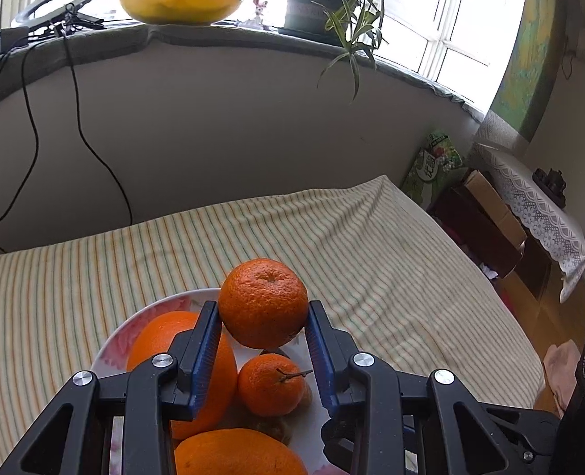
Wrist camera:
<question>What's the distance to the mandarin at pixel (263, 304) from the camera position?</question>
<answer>9.9 cm.</answer>
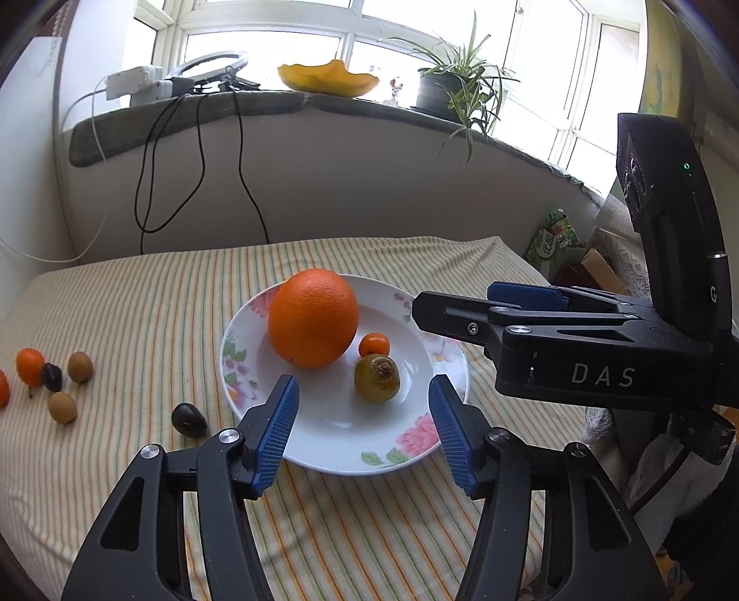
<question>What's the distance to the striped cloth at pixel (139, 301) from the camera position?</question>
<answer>22.2 cm.</answer>
